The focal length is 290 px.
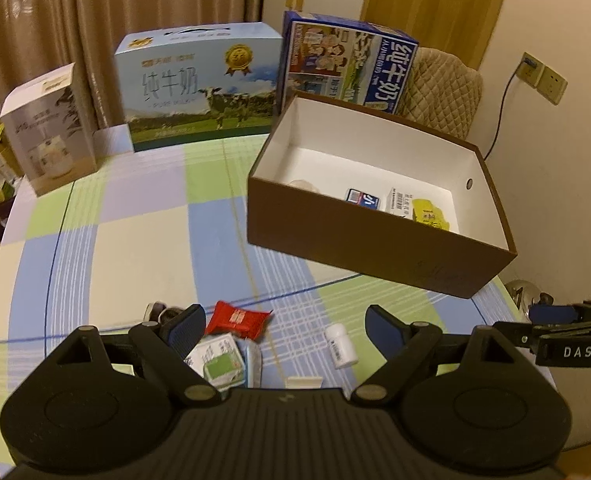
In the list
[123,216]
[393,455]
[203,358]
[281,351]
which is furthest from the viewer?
[123,216]

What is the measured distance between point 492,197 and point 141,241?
0.517 m

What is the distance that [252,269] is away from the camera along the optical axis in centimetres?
36.8

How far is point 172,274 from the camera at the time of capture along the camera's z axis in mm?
345

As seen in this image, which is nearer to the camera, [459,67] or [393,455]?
[393,455]

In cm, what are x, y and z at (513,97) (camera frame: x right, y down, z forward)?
(68.7, -44.3, 64.5)

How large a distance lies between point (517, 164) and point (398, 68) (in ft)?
1.744

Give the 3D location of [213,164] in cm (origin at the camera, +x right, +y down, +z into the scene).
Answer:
(-14.1, -13.0, 47.8)

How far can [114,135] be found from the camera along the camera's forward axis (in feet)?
1.628

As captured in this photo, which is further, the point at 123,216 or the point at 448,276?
the point at 123,216

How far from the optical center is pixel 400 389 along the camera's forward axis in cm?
6.2

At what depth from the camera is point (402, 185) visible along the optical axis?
1.682 ft

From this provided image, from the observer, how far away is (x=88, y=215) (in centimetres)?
37.5

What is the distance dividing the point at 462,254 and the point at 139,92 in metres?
0.528

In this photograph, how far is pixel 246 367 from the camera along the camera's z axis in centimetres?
25.7

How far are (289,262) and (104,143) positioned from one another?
0.452 meters

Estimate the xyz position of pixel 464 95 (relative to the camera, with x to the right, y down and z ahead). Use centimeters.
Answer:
(53.3, -44.9, 72.3)

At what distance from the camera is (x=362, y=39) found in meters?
0.470

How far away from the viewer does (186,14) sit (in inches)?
37.18

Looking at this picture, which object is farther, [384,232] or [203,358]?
[384,232]

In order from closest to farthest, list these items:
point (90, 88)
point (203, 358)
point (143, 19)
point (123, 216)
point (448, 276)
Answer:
point (203, 358) → point (448, 276) → point (123, 216) → point (143, 19) → point (90, 88)

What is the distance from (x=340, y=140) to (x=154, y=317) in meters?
0.418

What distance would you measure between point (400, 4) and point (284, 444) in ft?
2.587
